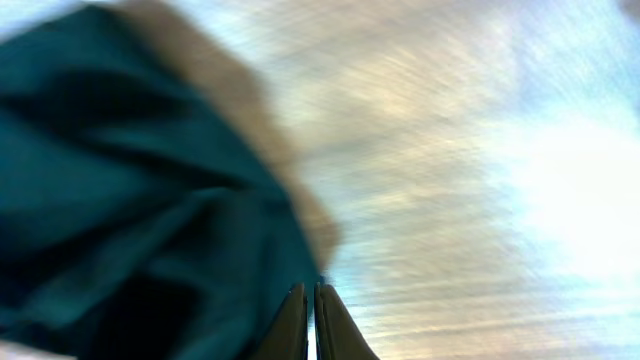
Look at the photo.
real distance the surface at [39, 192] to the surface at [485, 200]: 31.5 centimeters
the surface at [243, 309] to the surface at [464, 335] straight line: 18.1 centimeters
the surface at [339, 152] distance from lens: 21.2 centimeters
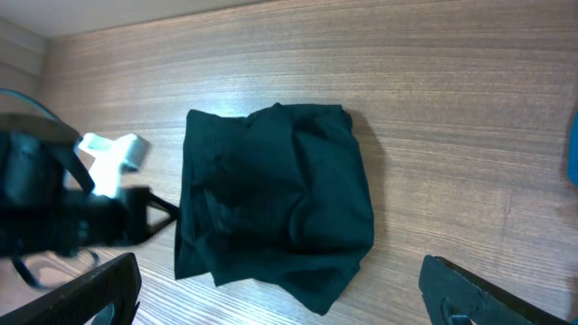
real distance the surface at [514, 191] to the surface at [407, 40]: 23.7 centimeters
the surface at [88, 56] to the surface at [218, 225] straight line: 62.1 centimeters
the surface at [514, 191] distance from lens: 33.5 centimeters
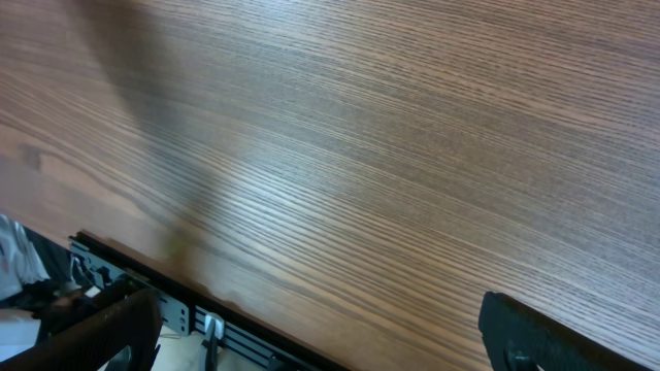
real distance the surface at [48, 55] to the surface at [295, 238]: 38.4 centimeters
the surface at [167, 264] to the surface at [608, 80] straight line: 52.3 centimeters
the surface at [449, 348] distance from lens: 35.0 centimeters
